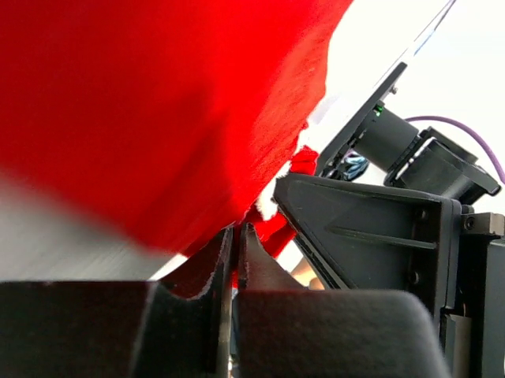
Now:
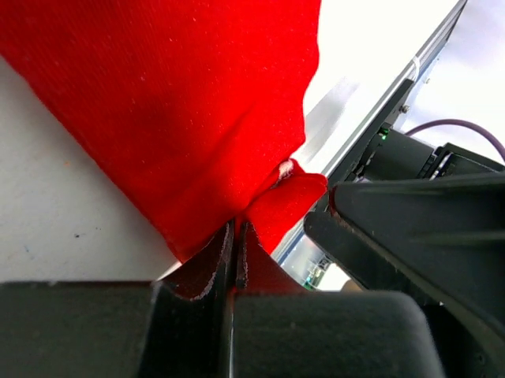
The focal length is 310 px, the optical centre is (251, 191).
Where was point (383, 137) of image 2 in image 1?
[378, 114]
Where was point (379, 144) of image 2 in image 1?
[373, 120]
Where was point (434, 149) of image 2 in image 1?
[419, 131]
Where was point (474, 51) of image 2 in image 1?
[457, 44]
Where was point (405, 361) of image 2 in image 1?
on the gripper
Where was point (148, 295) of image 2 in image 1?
on the gripper
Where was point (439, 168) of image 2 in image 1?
[424, 147]
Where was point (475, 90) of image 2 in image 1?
[451, 82]
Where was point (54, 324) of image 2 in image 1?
on the gripper
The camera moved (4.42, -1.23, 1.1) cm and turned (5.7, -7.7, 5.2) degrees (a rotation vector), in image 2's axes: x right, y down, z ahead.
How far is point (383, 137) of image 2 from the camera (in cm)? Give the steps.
Same point in image 1: (378, 114)
Lens distortion: small
Without the rotation = (378, 114) rotated by (-5.7, 7.7, -5.2) degrees = (420, 129)
Shift in x = 420 - 383 = 37 px
Pixels from centre = 420 - 251 = 169 px
Depth = (focal length × move right - pixels from centre × move ahead) / shift = (310 × 4.42 - 169 × 1.1) / 37 = (1370.2 - 185.9) / 37 = 1184.3 / 37 = 32.0 cm
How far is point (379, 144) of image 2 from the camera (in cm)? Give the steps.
Same point in image 1: (373, 120)
Lens distortion: small
Without the rotation = (373, 120) rotated by (-5.7, 7.7, -5.2) degrees = (415, 135)
Shift in x = 415 - 379 = 36 px
Pixels from centre = 415 - 251 = 164 px
Depth = (focal length × move right - pixels from centre × move ahead) / shift = (310 × 4.42 - 164 × 1.1) / 36 = (1370.2 - 180.4) / 36 = 1189.8 / 36 = 33.0 cm
